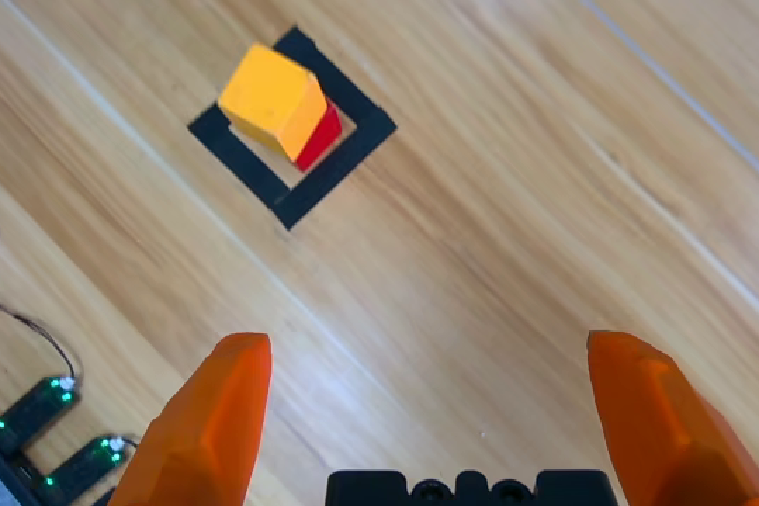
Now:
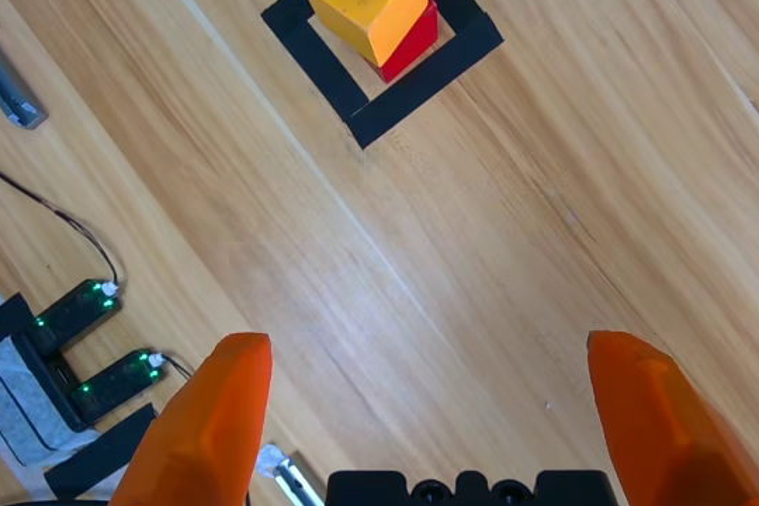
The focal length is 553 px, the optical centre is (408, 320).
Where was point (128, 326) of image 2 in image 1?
[87, 416]
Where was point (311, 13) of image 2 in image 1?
[228, 123]
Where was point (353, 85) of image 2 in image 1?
[274, 177]
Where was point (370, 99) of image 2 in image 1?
[290, 187]
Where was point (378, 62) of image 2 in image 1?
[291, 157]
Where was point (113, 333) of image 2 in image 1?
[73, 425]
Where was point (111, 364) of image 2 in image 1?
[73, 454]
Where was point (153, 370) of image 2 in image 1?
[115, 454]
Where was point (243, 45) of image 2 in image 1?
[174, 154]
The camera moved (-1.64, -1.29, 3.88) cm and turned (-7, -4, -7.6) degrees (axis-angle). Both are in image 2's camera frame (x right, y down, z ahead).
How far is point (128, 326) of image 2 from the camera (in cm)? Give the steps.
Same point in image 1: (87, 416)
Lens distortion: small
With the camera's turn undone = (87, 416) rotated by (7, 4, 7.6) degrees = (134, 307)
Parallax in y = 307 − 326 = -19 px
Pixels from centre = 307 − 320 = -13 px
Depth = (focal length × move down − pixels from centre × move ahead) ÷ parallax = (553 × (-1.29) − (-13) × 3.88) ÷ (-19) = (-713.37 − (-50.44)) ÷ (-19) = -662.93 ÷ (-19) = 34.9 cm
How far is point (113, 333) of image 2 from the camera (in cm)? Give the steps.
Same point in image 1: (73, 425)
Lens distortion: small
With the camera's turn undone = (73, 425) rotated by (7, 4, 7.6) degrees = (121, 313)
Parallax in y = 313 − 333 = -20 px
Pixels from centre = 313 − 320 = -7 px
Depth = (focal length × move down − pixels from centre × move ahead) ÷ parallax = (553 × (-1.29) − (-7) × 3.88) ÷ (-20) = (-713.37 − (-27.16)) ÷ (-20) = -686.21 ÷ (-20) = 34.3 cm
